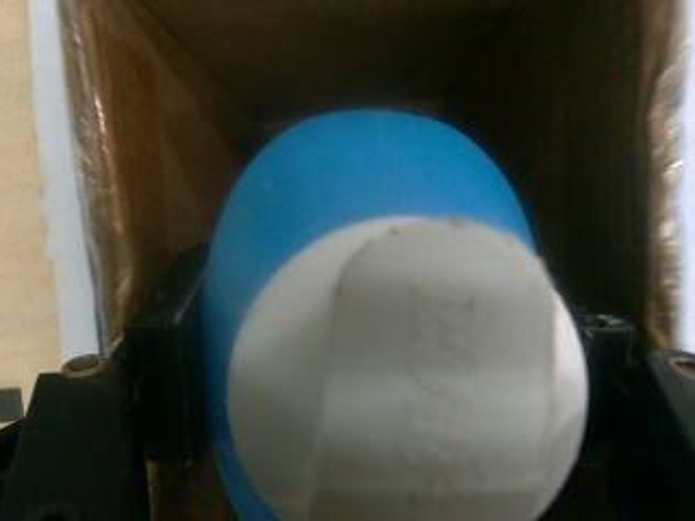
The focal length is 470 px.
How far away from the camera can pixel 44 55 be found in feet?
0.813

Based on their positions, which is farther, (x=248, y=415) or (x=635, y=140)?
(x=635, y=140)

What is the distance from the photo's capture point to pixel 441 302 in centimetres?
6.2

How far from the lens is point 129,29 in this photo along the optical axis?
0.324 ft

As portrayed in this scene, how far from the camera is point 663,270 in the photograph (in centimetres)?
8.3

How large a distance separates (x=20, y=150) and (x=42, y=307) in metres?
0.093

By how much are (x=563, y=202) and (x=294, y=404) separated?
0.079 metres

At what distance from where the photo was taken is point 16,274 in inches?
10.47

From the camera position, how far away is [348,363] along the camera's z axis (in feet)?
0.198

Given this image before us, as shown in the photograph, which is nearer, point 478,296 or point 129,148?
point 478,296

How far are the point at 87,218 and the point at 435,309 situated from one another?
66 mm

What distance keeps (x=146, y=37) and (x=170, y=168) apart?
1.21 inches

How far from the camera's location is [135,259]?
7.8 cm

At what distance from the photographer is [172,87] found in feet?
0.384

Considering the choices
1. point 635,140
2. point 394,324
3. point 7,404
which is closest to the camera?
point 394,324

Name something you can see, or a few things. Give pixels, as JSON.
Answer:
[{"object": "blue cylinder", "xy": [370, 185]}]

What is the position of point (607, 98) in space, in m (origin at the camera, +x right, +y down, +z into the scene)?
(0.048, -0.030, 0.091)

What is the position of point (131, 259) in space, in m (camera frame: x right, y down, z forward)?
(-0.036, 0.000, 0.076)
